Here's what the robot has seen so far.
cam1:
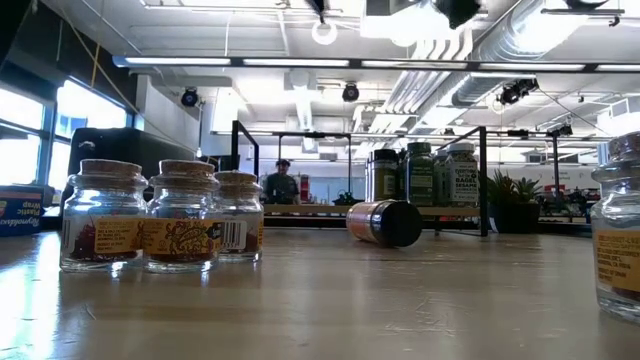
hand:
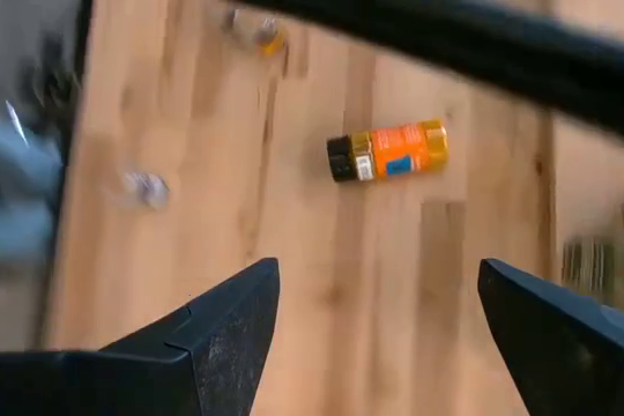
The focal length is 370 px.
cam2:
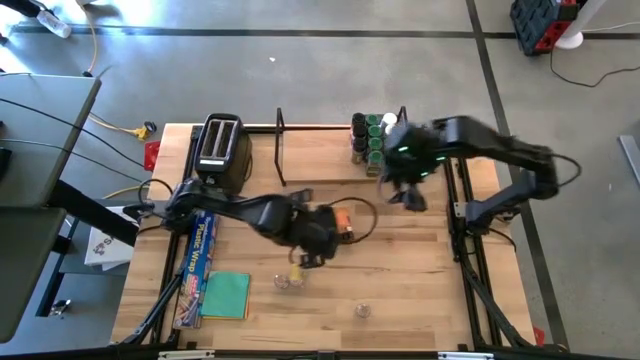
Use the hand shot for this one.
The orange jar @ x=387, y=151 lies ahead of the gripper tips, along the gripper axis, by 24.6 cm.
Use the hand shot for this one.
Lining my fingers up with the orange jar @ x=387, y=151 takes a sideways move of 2.8 cm right.
